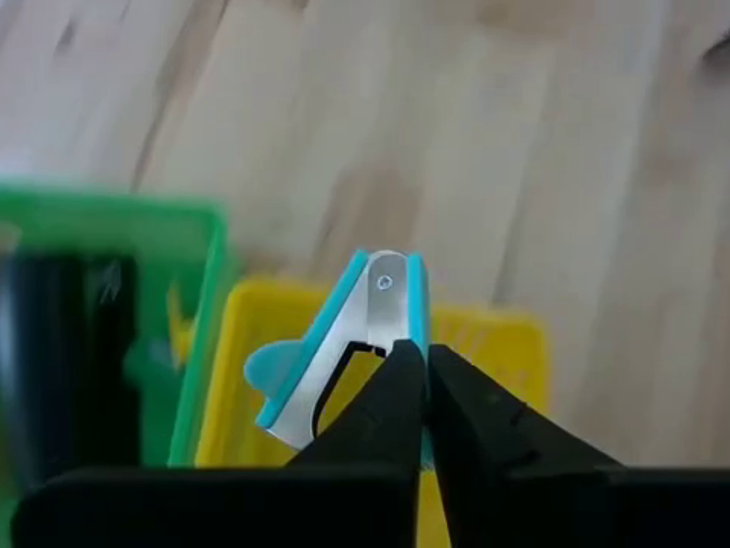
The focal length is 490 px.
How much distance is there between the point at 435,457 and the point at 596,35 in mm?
271

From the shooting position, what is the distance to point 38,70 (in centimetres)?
29.1

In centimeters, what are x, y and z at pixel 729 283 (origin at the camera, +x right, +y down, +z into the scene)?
(18.7, 0.5, 24.6)

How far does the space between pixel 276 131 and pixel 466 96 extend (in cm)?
10.7

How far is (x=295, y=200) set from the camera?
0.268 meters

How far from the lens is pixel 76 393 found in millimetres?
221

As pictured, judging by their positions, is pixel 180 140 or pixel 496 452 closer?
pixel 496 452

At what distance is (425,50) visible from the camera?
27.7 centimetres

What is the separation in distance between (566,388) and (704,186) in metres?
0.131

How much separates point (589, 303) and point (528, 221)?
0.053 m

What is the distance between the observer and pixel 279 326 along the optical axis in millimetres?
215

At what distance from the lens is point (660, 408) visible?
0.239 metres

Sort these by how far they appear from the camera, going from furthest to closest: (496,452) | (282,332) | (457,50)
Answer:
(457,50)
(282,332)
(496,452)

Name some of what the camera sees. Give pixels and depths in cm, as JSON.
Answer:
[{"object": "yellow basket", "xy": [519, 343], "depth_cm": 19.5}, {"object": "teal staple remover", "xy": [344, 353], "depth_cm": 12.2}]

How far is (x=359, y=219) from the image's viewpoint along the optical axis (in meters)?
0.264

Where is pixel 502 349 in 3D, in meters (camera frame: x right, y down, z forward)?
(0.055, 0.030, 0.196)

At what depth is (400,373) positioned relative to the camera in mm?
89
